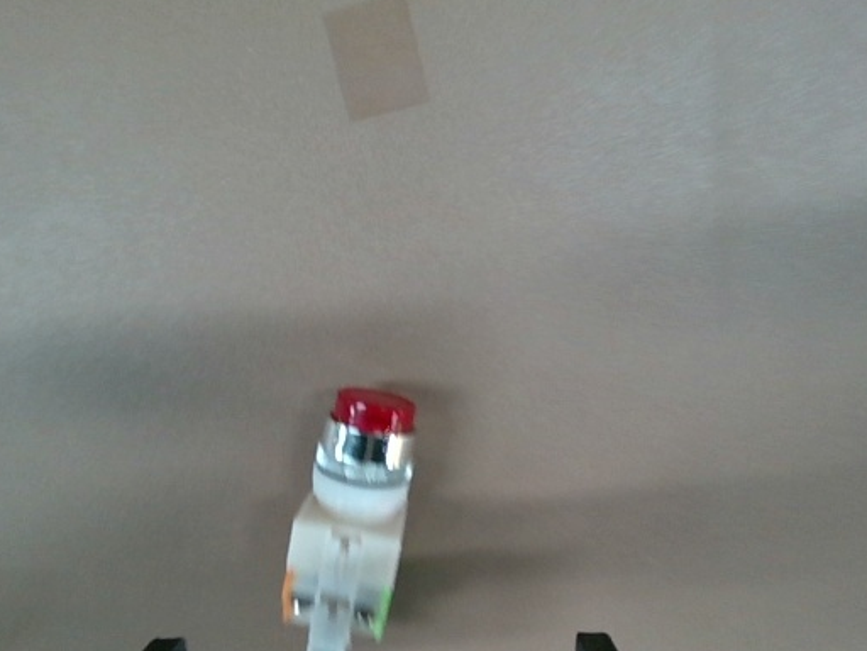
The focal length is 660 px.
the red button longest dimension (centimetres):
2.2
